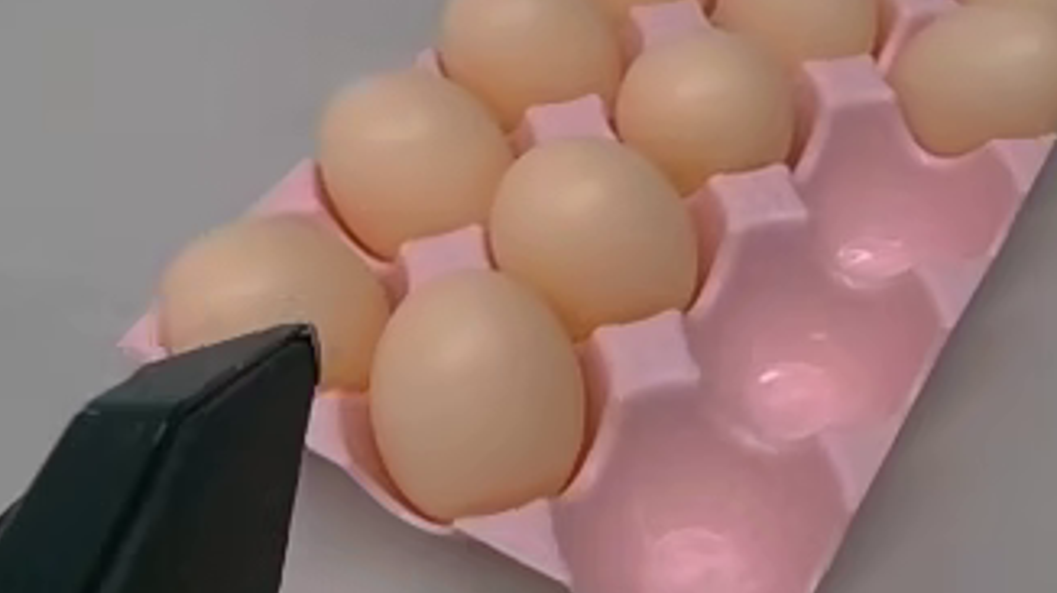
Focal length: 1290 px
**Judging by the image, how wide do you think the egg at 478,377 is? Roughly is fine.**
About 0.04 m, judging by the image.

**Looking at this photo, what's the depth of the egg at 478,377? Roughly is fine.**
Depth: 0.21 m.

